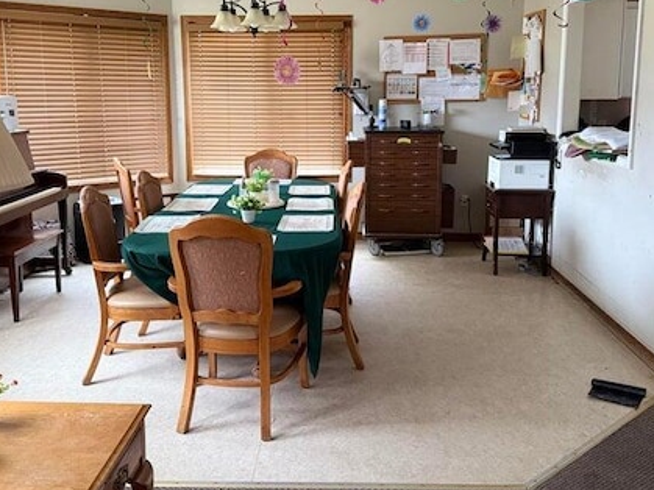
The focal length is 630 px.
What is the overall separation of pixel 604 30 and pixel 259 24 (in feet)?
8.00

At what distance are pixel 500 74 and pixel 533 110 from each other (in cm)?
54

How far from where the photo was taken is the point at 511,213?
4.86 meters

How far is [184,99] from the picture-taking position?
5802 mm

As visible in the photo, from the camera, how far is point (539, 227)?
5.28 m

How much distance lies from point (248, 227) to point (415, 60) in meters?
3.74

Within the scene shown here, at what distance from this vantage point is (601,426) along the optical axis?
9.24ft

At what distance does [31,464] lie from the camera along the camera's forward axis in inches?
59.8

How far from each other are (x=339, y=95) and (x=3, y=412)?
4532mm

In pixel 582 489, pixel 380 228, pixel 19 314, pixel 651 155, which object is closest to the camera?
pixel 582 489

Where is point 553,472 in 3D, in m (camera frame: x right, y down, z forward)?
(0.87, 0.87, 2.49)

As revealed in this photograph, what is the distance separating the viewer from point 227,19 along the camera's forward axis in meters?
3.74

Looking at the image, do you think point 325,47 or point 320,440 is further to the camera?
point 325,47

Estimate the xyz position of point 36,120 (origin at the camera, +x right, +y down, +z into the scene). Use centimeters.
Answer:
(-235, -101, 499)

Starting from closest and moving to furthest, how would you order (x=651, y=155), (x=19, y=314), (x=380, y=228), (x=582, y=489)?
(x=582, y=489) < (x=651, y=155) < (x=19, y=314) < (x=380, y=228)

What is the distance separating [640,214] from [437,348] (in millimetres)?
1341

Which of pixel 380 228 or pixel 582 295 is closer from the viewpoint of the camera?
pixel 582 295

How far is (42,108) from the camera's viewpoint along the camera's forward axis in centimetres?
501

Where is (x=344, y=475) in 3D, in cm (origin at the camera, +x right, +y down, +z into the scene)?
(7, 87, 248)

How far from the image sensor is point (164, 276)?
286cm

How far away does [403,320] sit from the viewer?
4.04 m

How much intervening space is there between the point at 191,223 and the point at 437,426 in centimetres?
139

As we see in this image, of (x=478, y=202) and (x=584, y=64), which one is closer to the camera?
(x=584, y=64)
